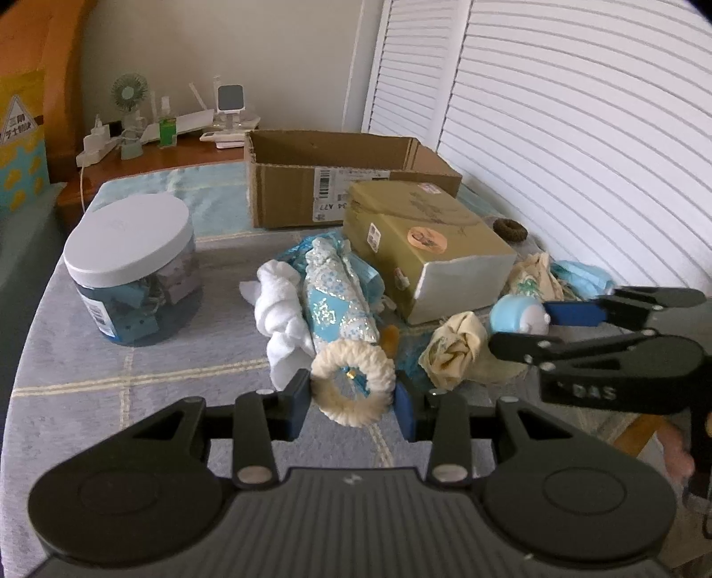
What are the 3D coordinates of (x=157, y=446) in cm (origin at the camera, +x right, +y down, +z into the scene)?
(-4.5, 3.4, 6.2)

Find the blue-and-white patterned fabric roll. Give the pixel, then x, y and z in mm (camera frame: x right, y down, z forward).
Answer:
(333,307), at (-10, 5, 190)

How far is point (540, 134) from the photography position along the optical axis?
35.6 centimetres

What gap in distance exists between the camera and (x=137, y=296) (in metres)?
0.175

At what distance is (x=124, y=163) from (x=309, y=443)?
0.733m

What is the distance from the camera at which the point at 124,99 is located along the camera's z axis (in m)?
0.508

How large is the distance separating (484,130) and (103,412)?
0.585m

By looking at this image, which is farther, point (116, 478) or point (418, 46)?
point (418, 46)

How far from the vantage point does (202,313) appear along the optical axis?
0.741 ft

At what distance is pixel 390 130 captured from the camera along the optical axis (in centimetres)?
80.8

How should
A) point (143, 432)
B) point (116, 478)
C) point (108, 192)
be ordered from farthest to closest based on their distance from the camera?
point (108, 192) → point (143, 432) → point (116, 478)

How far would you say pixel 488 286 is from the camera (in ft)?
0.816

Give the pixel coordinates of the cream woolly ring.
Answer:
(353, 385)

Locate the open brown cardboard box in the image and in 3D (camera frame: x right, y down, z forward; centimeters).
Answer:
(338, 178), at (-1.3, -11.1, 29.2)

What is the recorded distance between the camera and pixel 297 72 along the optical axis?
79.9 centimetres

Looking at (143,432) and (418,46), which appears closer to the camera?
(143,432)

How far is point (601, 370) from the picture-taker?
112 mm

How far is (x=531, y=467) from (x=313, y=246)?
178mm

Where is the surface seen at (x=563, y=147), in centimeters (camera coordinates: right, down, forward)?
(27.0, -19.3, 32.8)

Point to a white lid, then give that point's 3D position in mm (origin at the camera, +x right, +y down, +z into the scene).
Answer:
[129, 276], at (-127, -13, 159)

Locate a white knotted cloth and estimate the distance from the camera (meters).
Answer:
(280,311), 0.194 meters

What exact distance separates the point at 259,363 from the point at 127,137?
2.341 feet
